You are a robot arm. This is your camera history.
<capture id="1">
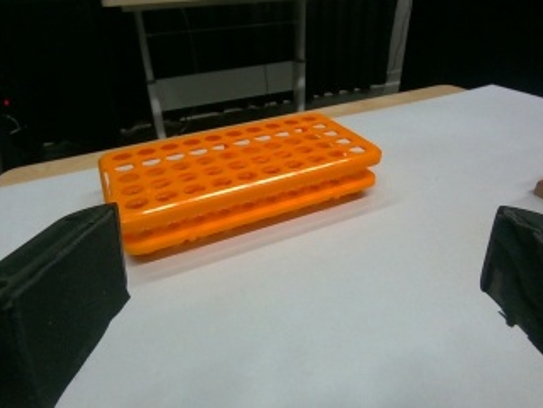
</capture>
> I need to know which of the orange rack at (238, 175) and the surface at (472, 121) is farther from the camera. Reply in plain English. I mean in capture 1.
Between the orange rack at (238, 175) and the surface at (472, 121), the one lying at greater depth is the surface at (472, 121).
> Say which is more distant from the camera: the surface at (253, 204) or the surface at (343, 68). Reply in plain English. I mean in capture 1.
Measured from the camera, the farther of the surface at (253, 204) and the surface at (343, 68) is the surface at (343, 68).
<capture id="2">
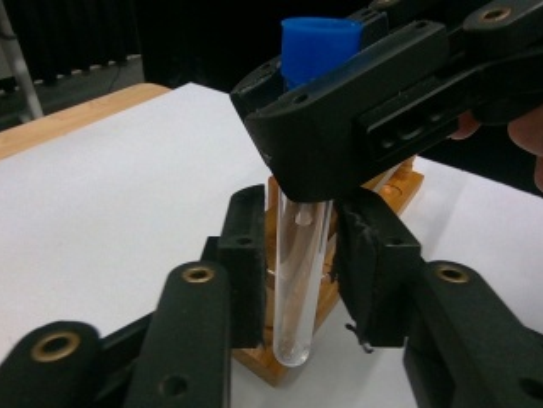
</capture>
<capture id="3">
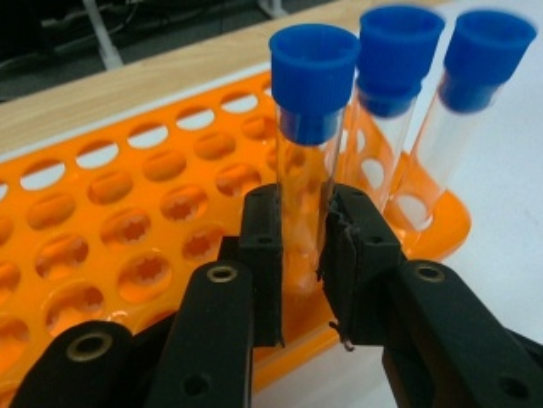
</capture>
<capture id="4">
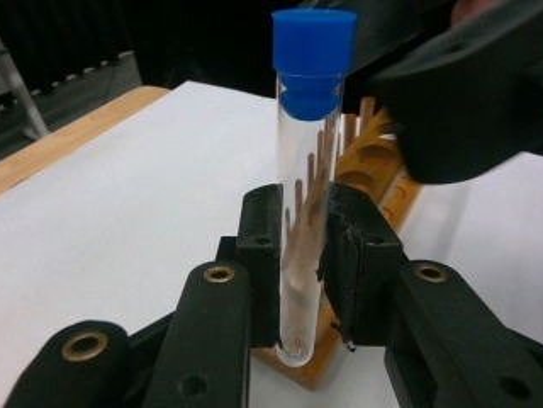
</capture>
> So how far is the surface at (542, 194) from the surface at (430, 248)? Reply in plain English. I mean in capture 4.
Taking depth into account, the surface at (542, 194) and the surface at (430, 248) are 0.13 m apart.
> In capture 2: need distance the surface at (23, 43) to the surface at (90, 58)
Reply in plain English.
Between the surface at (23, 43) and the surface at (90, 58), the distance is 0.38 m.
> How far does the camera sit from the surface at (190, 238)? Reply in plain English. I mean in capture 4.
The surface at (190, 238) has a depth from the camera of 0.29 m.
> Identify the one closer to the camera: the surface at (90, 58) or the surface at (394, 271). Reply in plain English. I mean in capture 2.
Depth-wise, of the surface at (90, 58) and the surface at (394, 271), the nearer is the surface at (394, 271).
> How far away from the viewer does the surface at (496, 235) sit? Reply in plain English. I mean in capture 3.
The depth at the surface at (496, 235) is 0.18 m.
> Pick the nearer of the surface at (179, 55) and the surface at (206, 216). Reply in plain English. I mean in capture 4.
Between the surface at (179, 55) and the surface at (206, 216), the one more in the foreground is the surface at (206, 216).
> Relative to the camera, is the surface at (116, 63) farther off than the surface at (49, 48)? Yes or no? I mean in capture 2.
Yes
